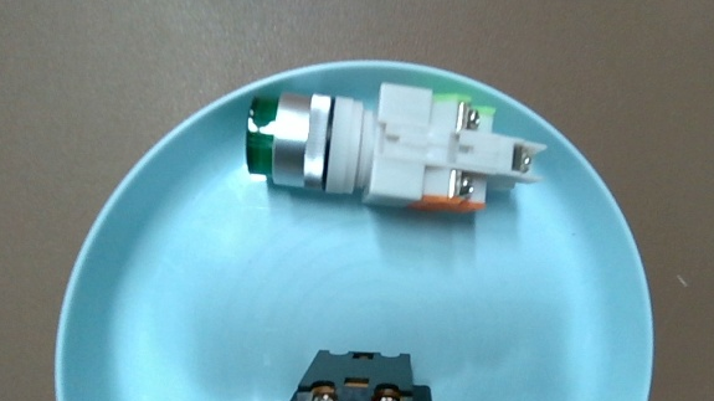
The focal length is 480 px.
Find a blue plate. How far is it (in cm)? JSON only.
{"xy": [215, 277], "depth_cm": 15.7}
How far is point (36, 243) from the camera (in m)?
0.15
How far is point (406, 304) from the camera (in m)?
0.17
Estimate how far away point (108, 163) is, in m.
0.15
